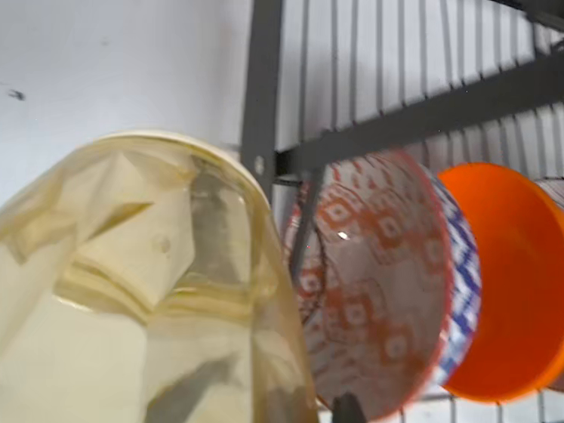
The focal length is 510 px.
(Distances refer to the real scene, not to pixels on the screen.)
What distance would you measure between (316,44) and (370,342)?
17.2 centimetres

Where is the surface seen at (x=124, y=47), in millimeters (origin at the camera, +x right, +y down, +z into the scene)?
(-86, -85, 275)

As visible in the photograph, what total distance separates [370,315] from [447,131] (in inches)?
6.68

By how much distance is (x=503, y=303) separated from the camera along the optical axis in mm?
274

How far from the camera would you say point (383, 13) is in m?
0.345

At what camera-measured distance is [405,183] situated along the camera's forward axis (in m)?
0.257

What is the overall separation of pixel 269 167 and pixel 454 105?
0.116 metres

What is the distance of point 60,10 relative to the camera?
0.264 meters

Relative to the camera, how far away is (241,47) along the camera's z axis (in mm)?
301

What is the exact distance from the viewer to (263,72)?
0.246 meters

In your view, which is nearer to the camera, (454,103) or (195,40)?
(454,103)

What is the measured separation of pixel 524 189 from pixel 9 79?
0.854ft

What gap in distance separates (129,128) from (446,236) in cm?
17.2

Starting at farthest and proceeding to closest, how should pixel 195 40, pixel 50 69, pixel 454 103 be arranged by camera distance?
pixel 195 40
pixel 50 69
pixel 454 103

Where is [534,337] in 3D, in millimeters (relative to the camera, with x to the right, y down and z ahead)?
(121, 54, 248)

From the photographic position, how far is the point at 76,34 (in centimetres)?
26.6

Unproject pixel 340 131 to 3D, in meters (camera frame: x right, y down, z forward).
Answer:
(0.021, -0.027, 0.179)

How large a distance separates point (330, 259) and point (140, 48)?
0.500ft

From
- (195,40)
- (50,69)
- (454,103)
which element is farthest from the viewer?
(195,40)

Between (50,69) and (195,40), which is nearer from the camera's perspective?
(50,69)

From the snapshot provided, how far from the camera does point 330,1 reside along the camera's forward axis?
328 mm

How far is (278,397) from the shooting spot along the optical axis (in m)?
0.119
